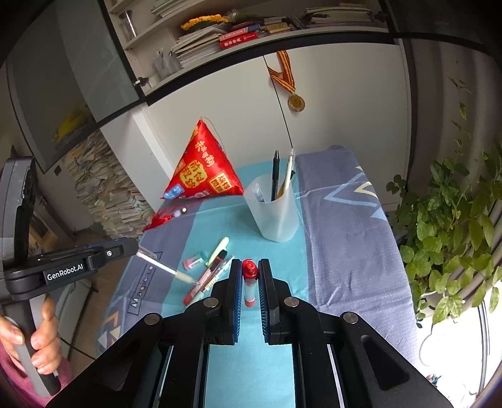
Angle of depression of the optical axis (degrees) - 37°
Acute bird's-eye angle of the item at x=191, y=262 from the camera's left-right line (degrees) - 27°
